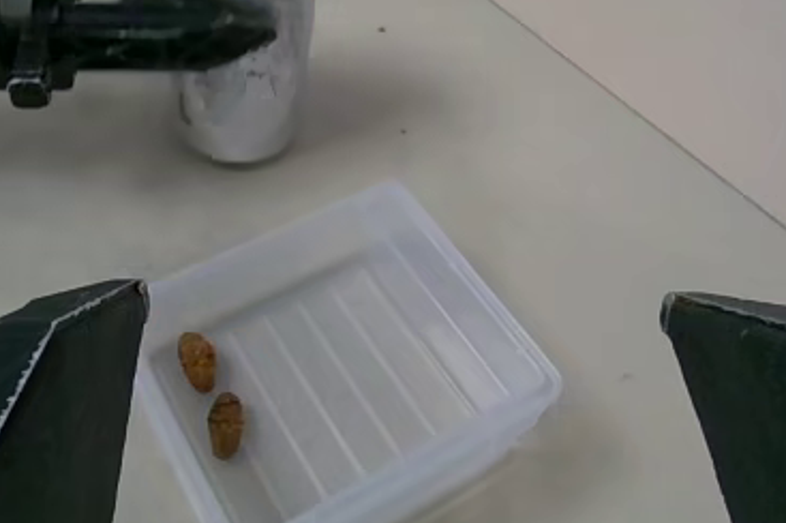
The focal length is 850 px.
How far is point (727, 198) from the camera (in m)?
0.321
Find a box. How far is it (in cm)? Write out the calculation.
Position in the image: (371, 378)
Endpoints: (169, 463), (490, 291)
Size in pixels = √((490 − 169)² + (463 − 291)²) = 364 px
True size ≈ 11.7 cm
Distance from the camera = focal length × true size ÷ size in pixels = 850 × 11.7 ÷ 364 = 27.3 cm
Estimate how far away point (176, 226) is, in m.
0.307
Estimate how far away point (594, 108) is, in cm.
35.3
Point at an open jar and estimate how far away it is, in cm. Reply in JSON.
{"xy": [243, 112], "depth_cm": 31.2}
